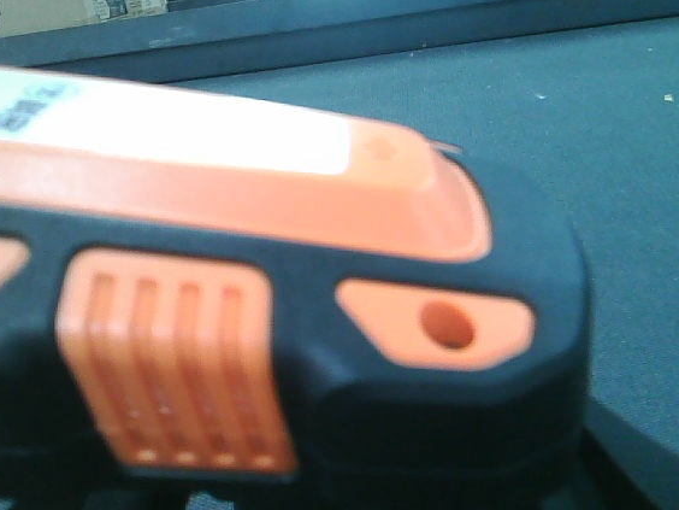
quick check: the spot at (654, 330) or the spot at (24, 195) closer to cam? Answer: the spot at (24, 195)
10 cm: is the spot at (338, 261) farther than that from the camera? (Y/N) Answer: N
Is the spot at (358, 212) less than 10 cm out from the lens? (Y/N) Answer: Y
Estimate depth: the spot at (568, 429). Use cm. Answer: 6.2 cm
